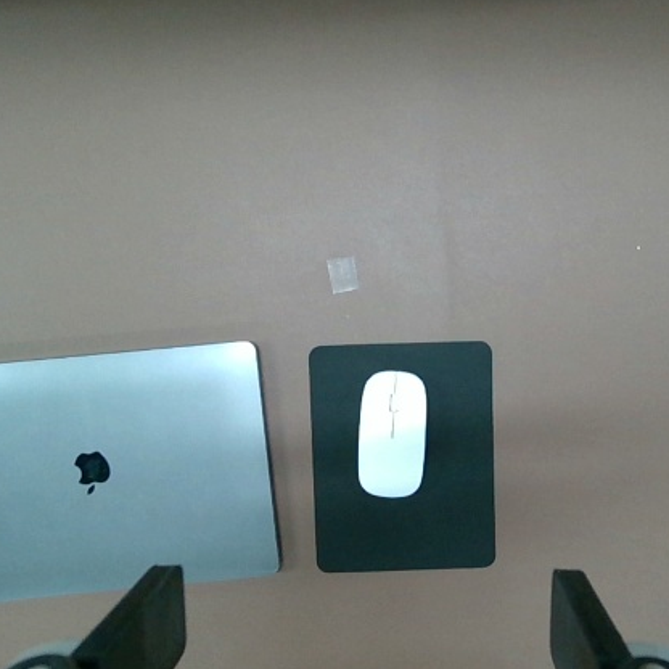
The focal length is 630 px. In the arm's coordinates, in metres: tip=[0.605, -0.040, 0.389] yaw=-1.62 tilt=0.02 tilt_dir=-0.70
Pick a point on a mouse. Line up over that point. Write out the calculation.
Mouse: at (394, 406)
Spot straight below the gripper: (393, 386)
Gap right in the picture ~ 0.001 m
Gap up in the picture ~ -0.016 m
Picture right, in the arm's axes = (cos(yaw), sin(yaw)) = (cos(-1.62), sin(-1.62)) = (-0.049, -0.999)
Picture up, in the arm's axes = (-sin(yaw), cos(yaw)) = (0.999, -0.049)
Move = gap right * picture right + gap up * picture up = 0.001 * (-0.049, -0.999) + (-0.016) * (0.999, -0.049) = (-0.016, 0.000) m
New position = tip + move = (0.605, -0.040) + (-0.016, 0.000) = (0.589, -0.040) m
Length of the move = sqrt((-0.016)**2 + 0.000**2) = 0.016 m
Lined up to begin with (within 0.02 m)? 0.016 < 0.02, so yes
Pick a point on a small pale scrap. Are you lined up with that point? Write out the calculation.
Small pale scrap: at (341, 267)
Spot straight below the gripper: (393, 386)
Gap right in the picture ~ -0.044 m
Gap up in the picture ~ 0.105 m
Picture right, in the arm's axes = (cos(yaw), sin(yaw)) = (cos(-1.62), sin(-1.62)) = (-0.049, -0.999)
Picture up, in the arm's axes = (-sin(yaw), cos(yaw)) = (0.999, -0.049)
Move = gap right * picture right + gap up * picture up = -0.044 * (-0.049, -0.999) + 0.105 * (0.999, -0.049) = (0.107, 0.039) m
New position = tip + move = (0.605, -0.040) + (0.107, 0.039) = (0.712, -0.001) m
Length of the move = sqrt(0.107**2 + 0.039**2) = 0.114 m
Lined up (within 0.02 m)? 0.114 >= 0.02, so no
